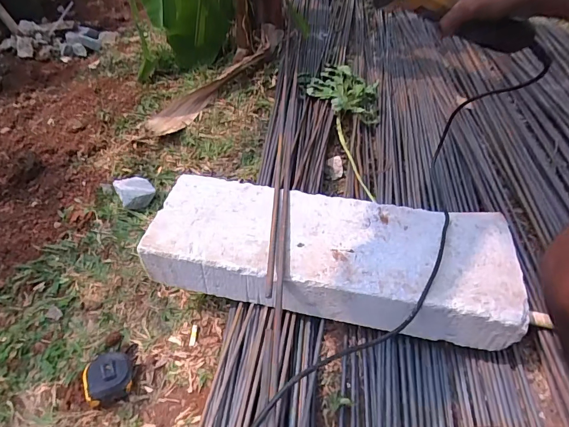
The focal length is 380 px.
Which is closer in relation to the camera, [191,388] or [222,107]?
[191,388]

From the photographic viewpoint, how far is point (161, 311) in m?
0.749

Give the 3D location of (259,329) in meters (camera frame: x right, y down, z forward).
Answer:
(-0.042, 0.193, 0.629)

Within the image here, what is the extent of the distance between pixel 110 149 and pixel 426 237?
995 millimetres

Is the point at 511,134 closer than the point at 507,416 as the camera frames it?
No

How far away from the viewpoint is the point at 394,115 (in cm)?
116.4

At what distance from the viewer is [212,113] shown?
1292 millimetres

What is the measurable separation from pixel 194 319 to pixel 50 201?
614 millimetres

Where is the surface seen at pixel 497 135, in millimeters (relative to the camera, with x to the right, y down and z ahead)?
(597, -219, 1089)

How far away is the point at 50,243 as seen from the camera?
0.903 metres

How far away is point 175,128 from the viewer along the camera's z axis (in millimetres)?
1229

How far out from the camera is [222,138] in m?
1.217

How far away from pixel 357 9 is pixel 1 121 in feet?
5.462

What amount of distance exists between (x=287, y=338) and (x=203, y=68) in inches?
45.73

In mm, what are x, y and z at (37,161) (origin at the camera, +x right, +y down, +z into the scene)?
(-763, -162, 1129)

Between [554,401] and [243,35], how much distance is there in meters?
1.399

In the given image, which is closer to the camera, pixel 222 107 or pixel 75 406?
pixel 75 406

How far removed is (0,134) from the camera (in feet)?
4.567

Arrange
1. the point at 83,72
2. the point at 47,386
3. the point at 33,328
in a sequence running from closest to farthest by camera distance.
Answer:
1. the point at 47,386
2. the point at 33,328
3. the point at 83,72

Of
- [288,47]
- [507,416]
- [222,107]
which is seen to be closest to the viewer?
[507,416]

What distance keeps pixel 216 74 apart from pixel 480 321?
1.225 metres

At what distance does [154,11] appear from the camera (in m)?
1.306

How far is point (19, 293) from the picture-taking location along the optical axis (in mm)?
803
